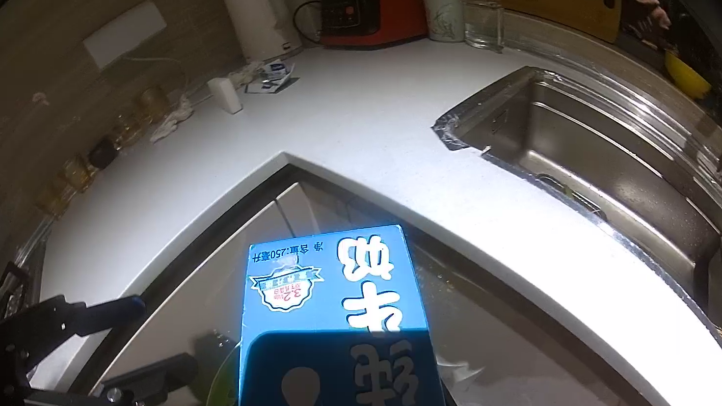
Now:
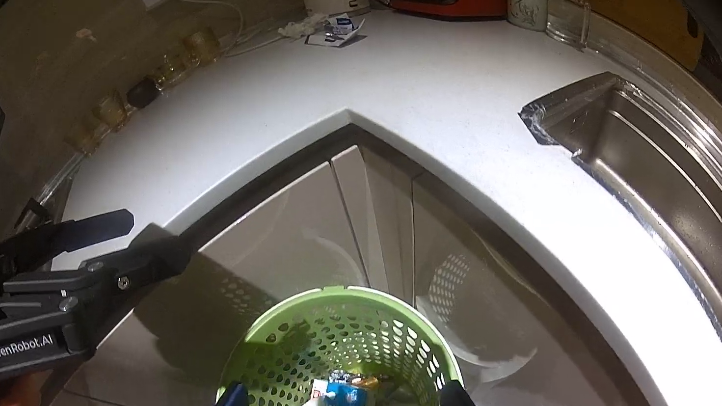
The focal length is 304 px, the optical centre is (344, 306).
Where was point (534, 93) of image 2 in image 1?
[449, 104]
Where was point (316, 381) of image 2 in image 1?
hidden
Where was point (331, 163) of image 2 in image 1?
[277, 202]
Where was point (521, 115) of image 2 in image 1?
[434, 128]
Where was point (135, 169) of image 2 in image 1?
[105, 227]
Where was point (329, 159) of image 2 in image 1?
[274, 198]
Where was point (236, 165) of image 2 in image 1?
[193, 215]
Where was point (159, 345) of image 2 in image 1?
hidden
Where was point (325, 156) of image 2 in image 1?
[270, 196]
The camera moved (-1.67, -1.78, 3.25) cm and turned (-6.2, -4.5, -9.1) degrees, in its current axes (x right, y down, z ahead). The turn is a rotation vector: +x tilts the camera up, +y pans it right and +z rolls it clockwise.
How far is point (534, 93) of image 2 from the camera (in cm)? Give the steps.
Same point in image 1: (449, 104)
Lens distortion: too large to triangulate
Depth by eye ~ 20.4 cm
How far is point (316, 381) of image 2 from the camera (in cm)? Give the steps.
Same point in image 1: hidden, so can't triangulate
Depth by eye ~ 50.4 cm
